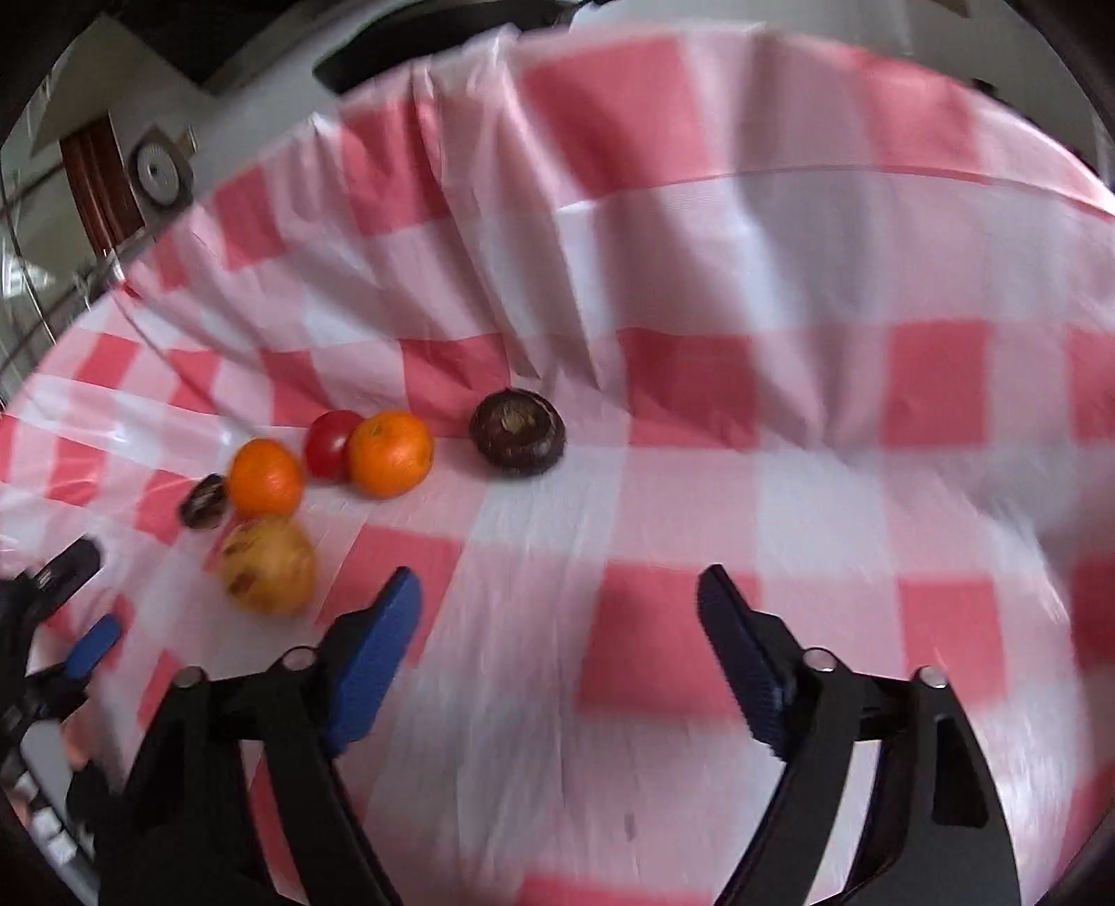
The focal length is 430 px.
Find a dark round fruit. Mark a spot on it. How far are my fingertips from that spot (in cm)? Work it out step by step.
Where the fingertips would meet: at (563, 581), depth ≈ 12.9 cm
Dark round fruit: at (516, 429), depth ≈ 17.9 cm
Ahead = object depth − fingertip depth = 17.9 − 12.9 = 5.0 cm
Right of the fingertips ≈ -1.9 cm
Down from the fingertips ≈ -5.0 cm
Distance = √(ahead² + right² + down²) = √(5.0² + (-1.9)² + (-5.0)²) = 7.3 cm
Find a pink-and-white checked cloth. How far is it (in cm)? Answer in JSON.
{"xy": [807, 294], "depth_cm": 12.6}
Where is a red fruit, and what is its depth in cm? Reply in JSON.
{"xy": [327, 442], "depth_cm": 19.5}
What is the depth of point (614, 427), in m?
0.194
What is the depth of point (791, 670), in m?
0.066
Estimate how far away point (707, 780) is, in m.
0.096
